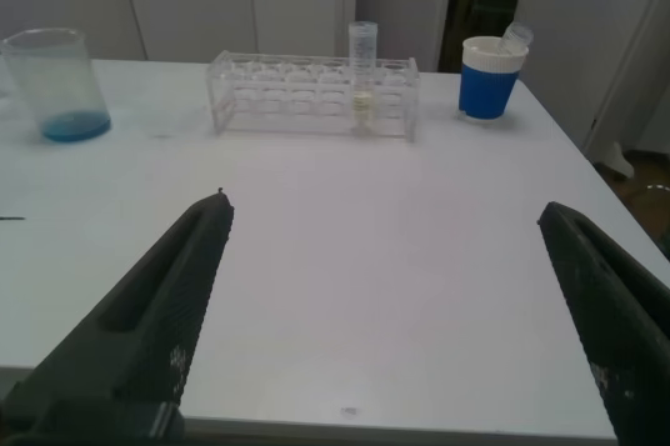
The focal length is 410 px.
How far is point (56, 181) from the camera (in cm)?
39.9
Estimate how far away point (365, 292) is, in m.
0.30
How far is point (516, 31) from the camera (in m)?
0.47
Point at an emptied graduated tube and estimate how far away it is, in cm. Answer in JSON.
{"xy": [361, 29], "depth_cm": 42.5}
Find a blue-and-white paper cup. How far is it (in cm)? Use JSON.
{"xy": [493, 66], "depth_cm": 47.2}
